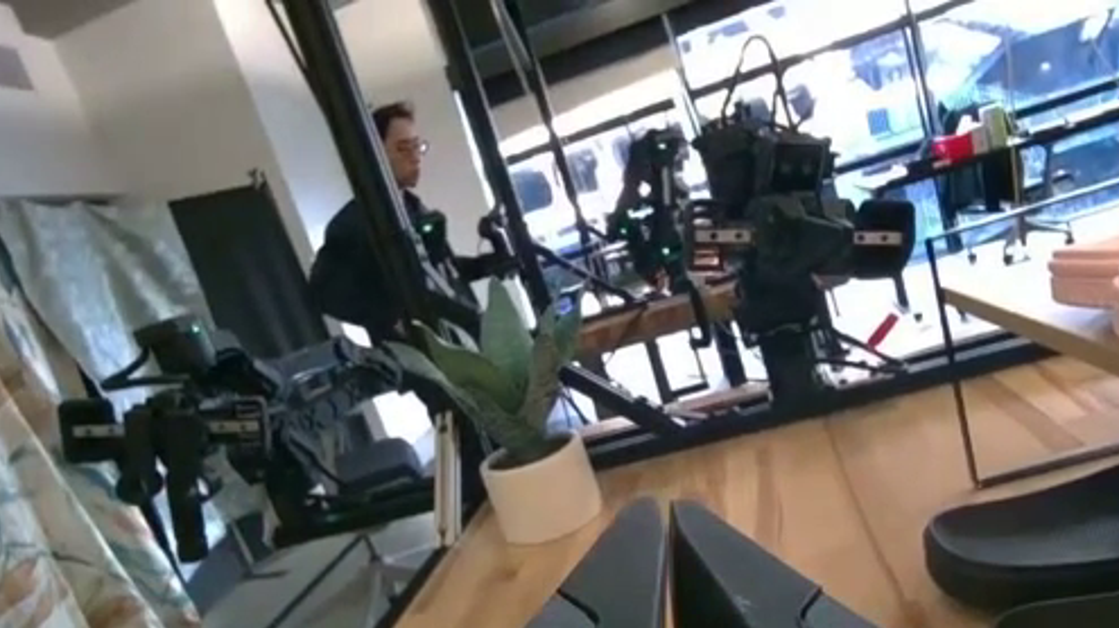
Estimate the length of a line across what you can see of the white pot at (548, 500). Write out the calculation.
Actual span ≈ 9.2 cm
Edges: (493, 505), (593, 476)
Span in pixels = √((593 - 493)² + (505 - 476)²) = 104 px
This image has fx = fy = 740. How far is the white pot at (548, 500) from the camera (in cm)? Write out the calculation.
Depth = focal length × actual span / span in pixels = 740 × 9.2 / 104 = 65.5 cm
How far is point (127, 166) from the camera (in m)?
3.421
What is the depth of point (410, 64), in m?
3.186
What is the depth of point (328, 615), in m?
2.436
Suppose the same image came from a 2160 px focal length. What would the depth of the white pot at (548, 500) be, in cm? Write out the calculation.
Depth = focal length × actual span / span in pixels = 2160 × 9.2 / 104 = 191.1 cm
